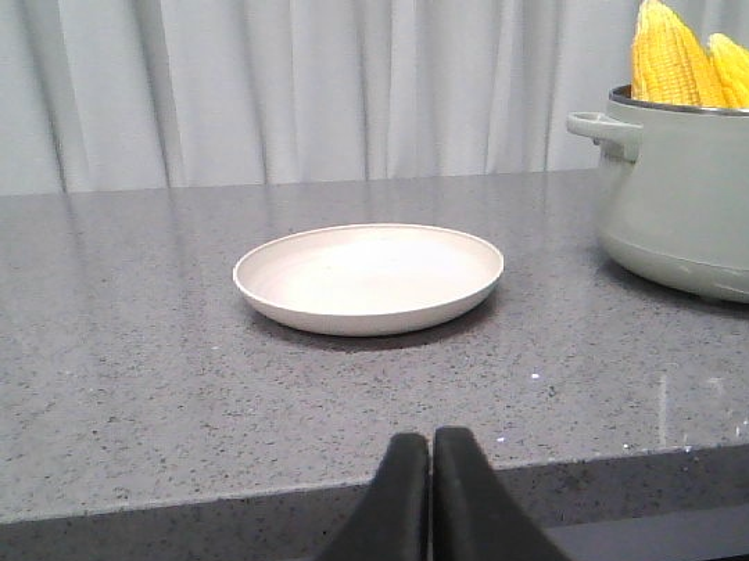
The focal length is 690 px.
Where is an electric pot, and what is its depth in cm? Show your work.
Pixel: (731, 204)
Opposite edges: (720, 298), (735, 110)
Size in the image = √((735 - 720)² + (298 - 110)²) = 189 px
Physical size ≈ 12.3 cm
Depth = focal length × physical size / size in the image = 690 × 12.3 / 189 = 44.9 cm
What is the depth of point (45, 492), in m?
0.313
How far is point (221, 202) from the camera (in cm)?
80.1
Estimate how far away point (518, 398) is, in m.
0.380
